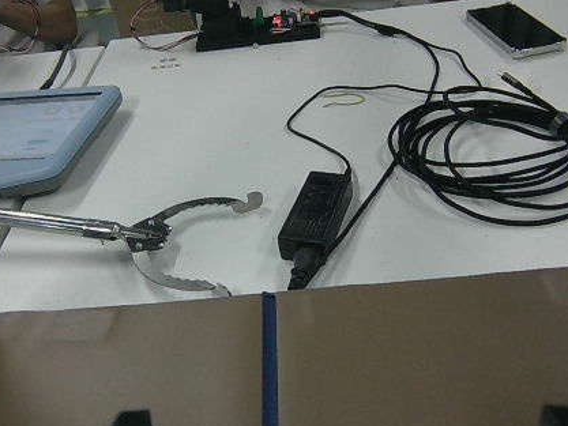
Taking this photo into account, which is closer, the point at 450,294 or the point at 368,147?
the point at 450,294

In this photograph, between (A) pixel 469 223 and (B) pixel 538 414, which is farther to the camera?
(A) pixel 469 223

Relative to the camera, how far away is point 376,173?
685mm

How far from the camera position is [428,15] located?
98.1 centimetres

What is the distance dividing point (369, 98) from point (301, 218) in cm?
27.6

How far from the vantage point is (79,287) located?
609mm

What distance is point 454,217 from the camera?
2.023 feet

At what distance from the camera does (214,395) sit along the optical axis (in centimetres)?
40.7

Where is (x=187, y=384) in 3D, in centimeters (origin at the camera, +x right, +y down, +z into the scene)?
(-6.3, 11.2, 41.7)

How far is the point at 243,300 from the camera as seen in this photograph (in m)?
0.466

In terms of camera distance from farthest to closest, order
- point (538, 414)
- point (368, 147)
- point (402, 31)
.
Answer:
point (402, 31)
point (368, 147)
point (538, 414)

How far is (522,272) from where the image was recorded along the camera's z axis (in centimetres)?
45.0

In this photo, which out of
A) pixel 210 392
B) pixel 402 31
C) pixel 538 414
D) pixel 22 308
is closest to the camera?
pixel 538 414

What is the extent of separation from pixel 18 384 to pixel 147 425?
1.094ft

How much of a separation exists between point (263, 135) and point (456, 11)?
1.387ft

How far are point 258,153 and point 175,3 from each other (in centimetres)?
36.8

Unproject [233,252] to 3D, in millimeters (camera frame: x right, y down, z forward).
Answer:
(-49, 38, 619)

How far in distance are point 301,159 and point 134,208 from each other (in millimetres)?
195

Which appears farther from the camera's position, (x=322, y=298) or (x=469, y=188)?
(x=469, y=188)

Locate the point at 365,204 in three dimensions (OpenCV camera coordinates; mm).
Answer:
(84, -8, 643)

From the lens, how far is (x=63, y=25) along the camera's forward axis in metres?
1.282

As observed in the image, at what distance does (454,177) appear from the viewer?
64.7cm

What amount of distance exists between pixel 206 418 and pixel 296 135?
0.435 m
